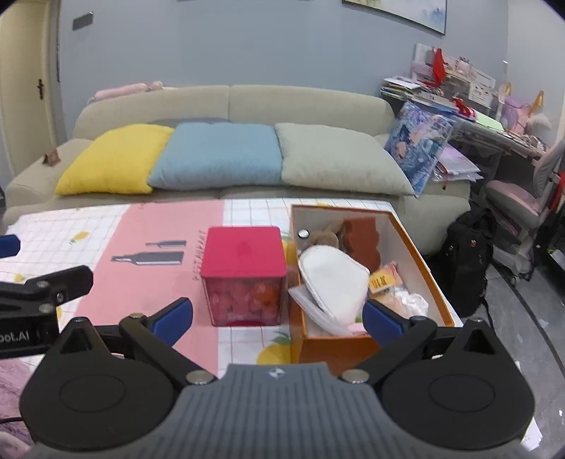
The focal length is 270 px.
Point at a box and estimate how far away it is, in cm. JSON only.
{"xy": [244, 265], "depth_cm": 36.1}
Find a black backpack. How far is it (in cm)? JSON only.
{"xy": [462, 262], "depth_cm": 80.3}
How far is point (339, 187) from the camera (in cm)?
78.8
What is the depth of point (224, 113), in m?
1.261
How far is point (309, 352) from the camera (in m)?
0.292
